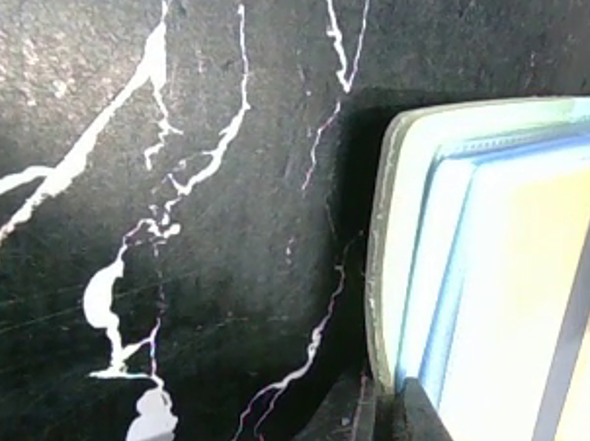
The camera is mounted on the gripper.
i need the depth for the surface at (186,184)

108 millimeters

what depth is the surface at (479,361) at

152 millimeters

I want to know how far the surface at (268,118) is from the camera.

112 millimeters

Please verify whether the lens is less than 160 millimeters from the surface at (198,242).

Yes

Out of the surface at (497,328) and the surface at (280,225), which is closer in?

The surface at (280,225)

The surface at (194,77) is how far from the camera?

103 millimeters

